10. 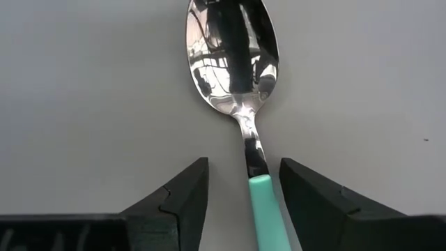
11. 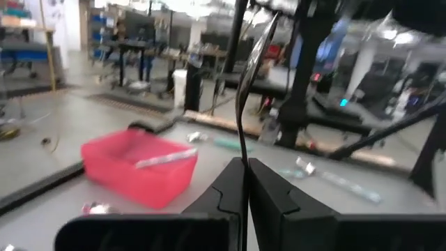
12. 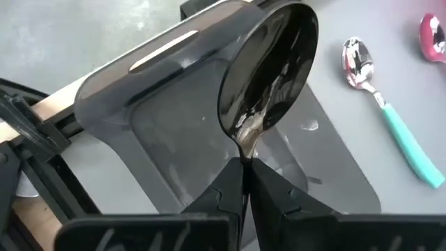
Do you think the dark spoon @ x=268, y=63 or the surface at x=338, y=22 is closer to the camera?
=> dark spoon @ x=268, y=63
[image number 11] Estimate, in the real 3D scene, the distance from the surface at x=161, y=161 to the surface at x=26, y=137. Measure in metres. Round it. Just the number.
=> 2.76
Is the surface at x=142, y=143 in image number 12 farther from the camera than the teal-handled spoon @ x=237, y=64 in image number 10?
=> Yep.
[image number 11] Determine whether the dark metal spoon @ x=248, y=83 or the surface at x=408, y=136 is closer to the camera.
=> dark metal spoon @ x=248, y=83
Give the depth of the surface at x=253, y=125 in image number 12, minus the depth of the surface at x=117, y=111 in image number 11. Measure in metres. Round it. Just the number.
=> -3.46
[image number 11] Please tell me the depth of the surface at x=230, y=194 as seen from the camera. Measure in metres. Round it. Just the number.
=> 0.07
